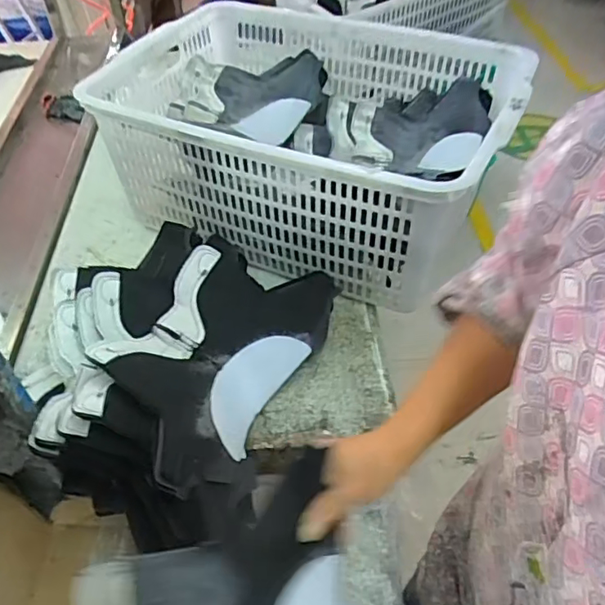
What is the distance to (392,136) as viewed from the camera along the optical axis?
2.901 ft

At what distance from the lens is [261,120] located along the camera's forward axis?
0.916m

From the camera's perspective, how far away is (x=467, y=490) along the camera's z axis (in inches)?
23.72

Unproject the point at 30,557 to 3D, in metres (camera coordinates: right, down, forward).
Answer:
(-0.316, 0.296, 0.627)

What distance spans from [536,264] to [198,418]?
0.383 m

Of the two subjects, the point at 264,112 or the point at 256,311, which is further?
the point at 264,112

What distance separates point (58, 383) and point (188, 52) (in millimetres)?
617

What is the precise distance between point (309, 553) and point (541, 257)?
28.1 cm

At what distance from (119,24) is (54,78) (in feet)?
0.822

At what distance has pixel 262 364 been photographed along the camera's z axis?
70.9 cm

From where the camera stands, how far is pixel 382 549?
0.650 metres

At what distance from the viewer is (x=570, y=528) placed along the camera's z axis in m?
0.268

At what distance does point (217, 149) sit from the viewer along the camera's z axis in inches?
28.02

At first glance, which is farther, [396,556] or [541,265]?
[396,556]

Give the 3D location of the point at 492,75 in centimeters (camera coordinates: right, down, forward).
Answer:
(29.1, -34.9, 90.4)

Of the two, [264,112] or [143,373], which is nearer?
[143,373]

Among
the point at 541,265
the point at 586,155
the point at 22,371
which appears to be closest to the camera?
the point at 586,155

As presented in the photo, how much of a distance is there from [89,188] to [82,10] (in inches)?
55.67

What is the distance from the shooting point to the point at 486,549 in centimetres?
37.3

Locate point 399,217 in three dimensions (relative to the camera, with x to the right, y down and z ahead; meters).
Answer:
(0.114, -0.100, 0.683)

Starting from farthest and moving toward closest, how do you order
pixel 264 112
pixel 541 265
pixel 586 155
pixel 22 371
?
pixel 264 112
pixel 22 371
pixel 541 265
pixel 586 155

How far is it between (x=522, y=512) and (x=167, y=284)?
49.3cm

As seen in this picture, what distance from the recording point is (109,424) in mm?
541
